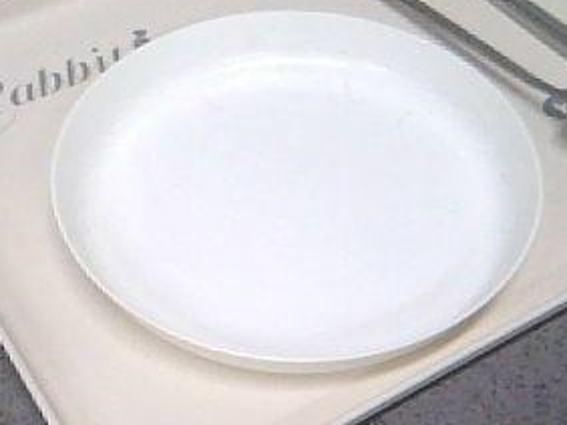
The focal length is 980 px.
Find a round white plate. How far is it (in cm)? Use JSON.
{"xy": [296, 190], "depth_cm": 38.7}
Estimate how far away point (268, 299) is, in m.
0.355
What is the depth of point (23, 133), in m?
0.411
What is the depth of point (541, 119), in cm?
41.1
